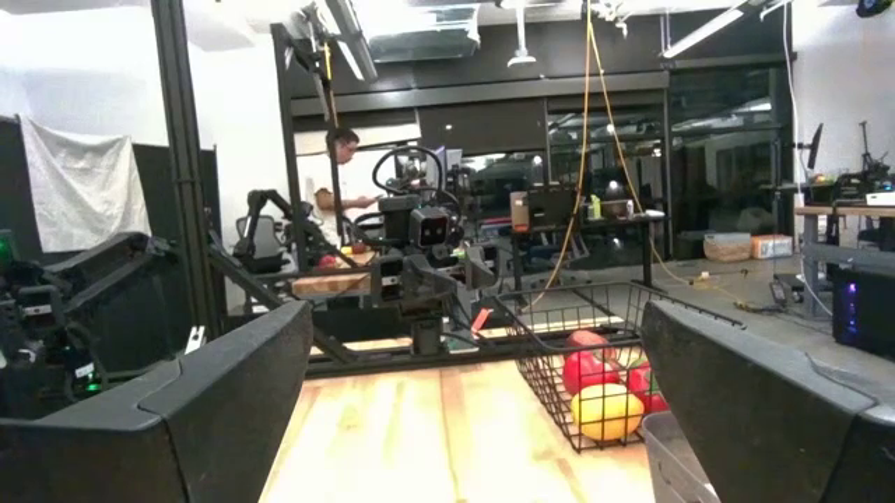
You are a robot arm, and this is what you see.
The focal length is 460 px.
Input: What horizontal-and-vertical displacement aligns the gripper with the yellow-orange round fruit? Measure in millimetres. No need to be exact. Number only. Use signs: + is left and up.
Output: -162, -274
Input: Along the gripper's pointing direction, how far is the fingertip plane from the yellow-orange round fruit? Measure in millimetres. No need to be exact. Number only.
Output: 301
